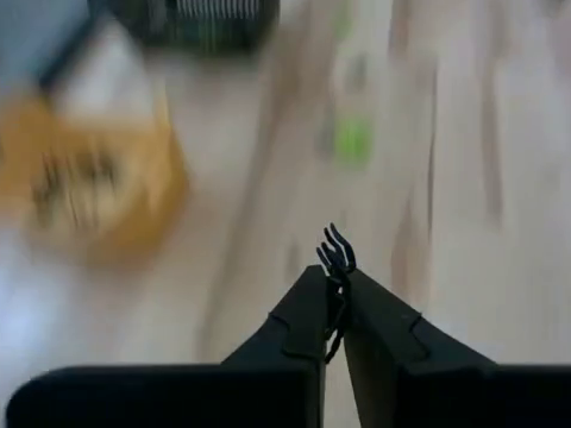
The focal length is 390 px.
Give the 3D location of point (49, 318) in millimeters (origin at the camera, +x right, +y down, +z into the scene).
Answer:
(-155, 68, 256)

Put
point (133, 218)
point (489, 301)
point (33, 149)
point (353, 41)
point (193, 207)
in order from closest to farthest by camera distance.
1. point (489, 301)
2. point (133, 218)
3. point (193, 207)
4. point (33, 149)
5. point (353, 41)

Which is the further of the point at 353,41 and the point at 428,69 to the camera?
the point at 353,41

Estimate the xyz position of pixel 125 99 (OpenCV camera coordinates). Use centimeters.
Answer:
(-15.0, -10.8, 36.7)

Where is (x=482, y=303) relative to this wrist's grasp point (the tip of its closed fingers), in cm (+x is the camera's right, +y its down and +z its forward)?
(9.7, 3.1, 10.3)

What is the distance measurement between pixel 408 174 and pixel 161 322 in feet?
0.625

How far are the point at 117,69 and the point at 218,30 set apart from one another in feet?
0.435

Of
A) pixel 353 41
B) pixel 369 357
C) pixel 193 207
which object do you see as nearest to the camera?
pixel 369 357

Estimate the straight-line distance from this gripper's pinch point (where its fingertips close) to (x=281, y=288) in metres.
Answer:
0.133

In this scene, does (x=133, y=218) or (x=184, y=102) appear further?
(x=184, y=102)

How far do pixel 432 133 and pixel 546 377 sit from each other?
272mm

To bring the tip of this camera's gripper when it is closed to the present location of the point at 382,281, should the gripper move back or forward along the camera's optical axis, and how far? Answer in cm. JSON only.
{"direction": "forward", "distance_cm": 12.0}

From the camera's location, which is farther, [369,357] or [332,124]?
[332,124]

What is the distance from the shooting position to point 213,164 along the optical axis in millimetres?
303

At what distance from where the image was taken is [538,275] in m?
0.214

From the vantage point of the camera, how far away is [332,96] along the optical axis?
32.1cm

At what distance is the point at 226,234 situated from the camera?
0.874 ft

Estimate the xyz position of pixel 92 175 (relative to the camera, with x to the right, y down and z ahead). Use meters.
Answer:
(-0.153, -0.031, 0.311)

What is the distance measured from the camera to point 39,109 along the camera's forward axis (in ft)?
0.992

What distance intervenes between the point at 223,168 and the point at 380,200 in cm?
12.2

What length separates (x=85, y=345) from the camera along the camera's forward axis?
0.241 metres

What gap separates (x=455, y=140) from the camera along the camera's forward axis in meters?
0.275

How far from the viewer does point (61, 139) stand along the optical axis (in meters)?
0.322

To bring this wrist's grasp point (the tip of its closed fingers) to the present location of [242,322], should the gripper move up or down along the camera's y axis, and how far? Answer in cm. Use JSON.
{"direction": "down", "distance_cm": 4.5}

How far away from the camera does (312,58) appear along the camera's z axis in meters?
0.351

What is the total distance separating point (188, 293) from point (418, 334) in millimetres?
203

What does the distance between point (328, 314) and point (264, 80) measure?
0.993 feet
